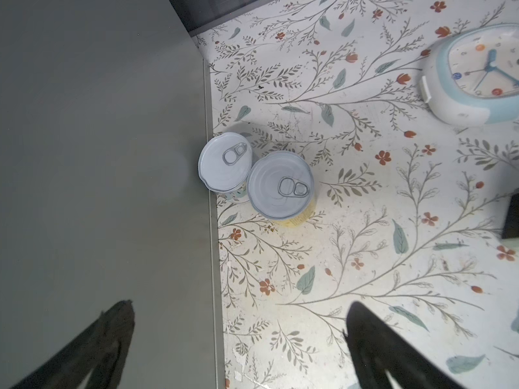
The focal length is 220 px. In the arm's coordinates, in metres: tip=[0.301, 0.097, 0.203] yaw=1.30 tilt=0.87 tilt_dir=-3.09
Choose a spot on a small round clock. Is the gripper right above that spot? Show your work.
Small round clock: at (489, 78)
Going straight down, the gripper lands at: (293, 287)
Offset right in the picture ≈ 0.222 m
Offset up in the picture ≈ 0.190 m
Picture right, in the arm's axes = (cos(yaw), sin(yaw)) = (cos(1.30), sin(1.30)) = (0.267, 0.964)
Picture up, in the arm's axes = (-sin(yaw), cos(yaw)) = (-0.964, 0.267)
Move = offset right * picture right + offset up * picture up = 0.222 * (0.267, 0.964) + 0.190 * (-0.964, 0.267) = (-0.124, 0.265) m
Goal = tip + move = (0.301, 0.097) + (-0.124, 0.265) = (0.177, 0.362) m
Length of the move = sqrt((-0.124)^2 + 0.265^2) = 0.293 m
Lined up (within 0.02 m)? 0.293 >= 0.02, so no
